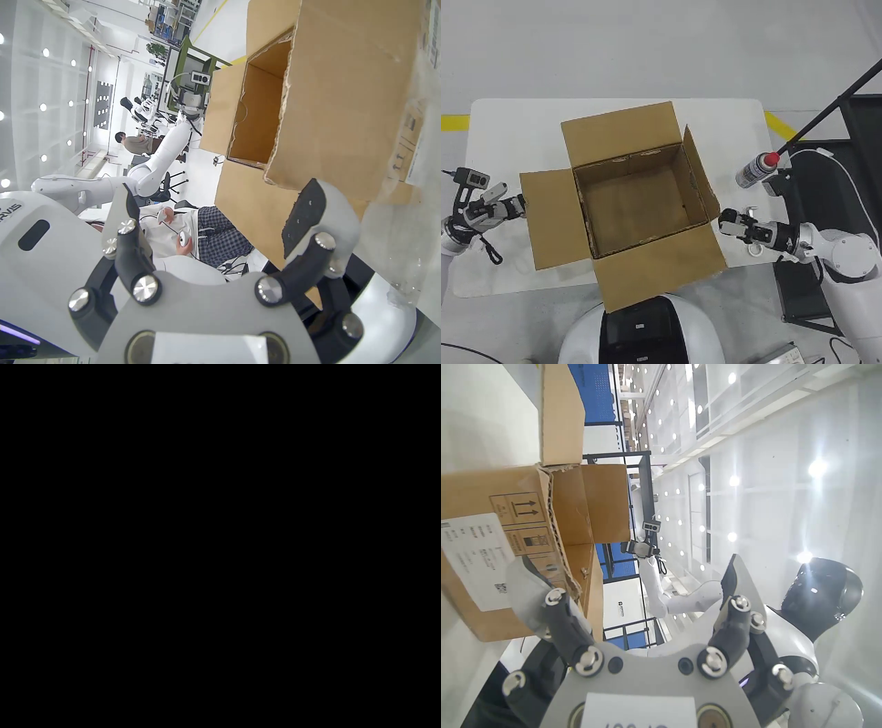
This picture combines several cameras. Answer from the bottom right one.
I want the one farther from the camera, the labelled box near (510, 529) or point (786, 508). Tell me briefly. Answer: Farther: point (786, 508)
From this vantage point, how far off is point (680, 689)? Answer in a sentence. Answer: I'd estimate 5.2 centimeters.
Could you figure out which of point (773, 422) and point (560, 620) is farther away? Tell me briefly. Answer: Point (773, 422), by depth.
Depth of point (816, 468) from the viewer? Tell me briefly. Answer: 307.1 centimeters or so.
